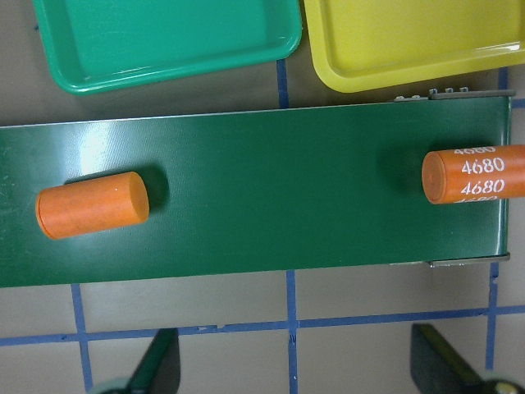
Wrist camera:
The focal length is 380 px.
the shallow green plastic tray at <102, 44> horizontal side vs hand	Left.
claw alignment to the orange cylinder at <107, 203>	Left 146mm, up 34mm.
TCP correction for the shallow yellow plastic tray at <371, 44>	Right 99mm, up 189mm.
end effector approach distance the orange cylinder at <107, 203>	168mm.
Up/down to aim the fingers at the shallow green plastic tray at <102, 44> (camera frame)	Up.
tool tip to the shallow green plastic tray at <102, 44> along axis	254mm.
